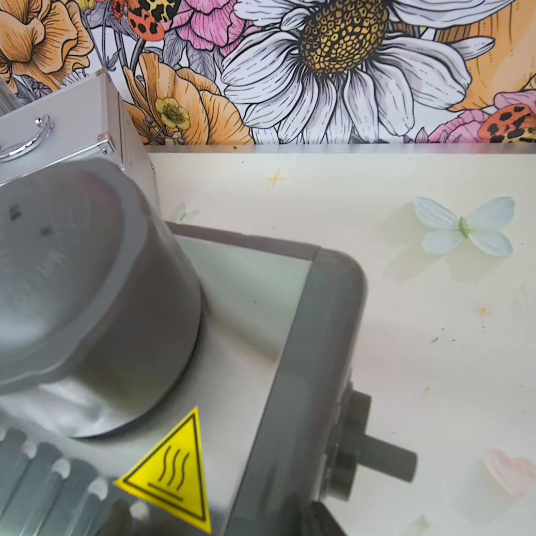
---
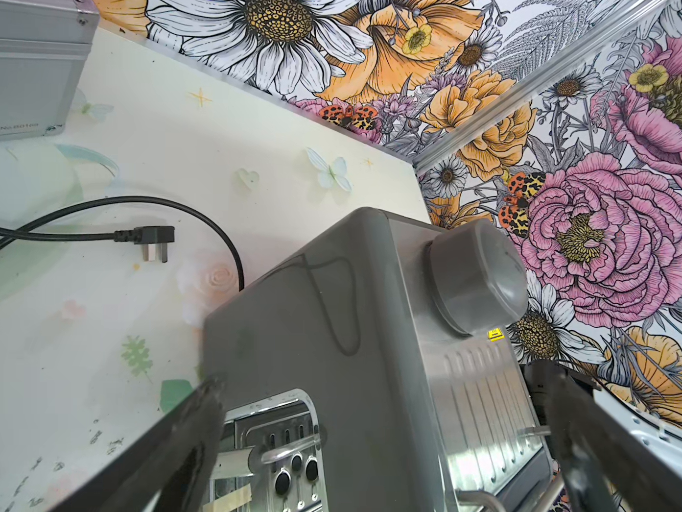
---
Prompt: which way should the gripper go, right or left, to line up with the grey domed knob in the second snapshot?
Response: Right

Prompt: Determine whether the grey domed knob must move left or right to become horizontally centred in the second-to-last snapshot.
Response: Right

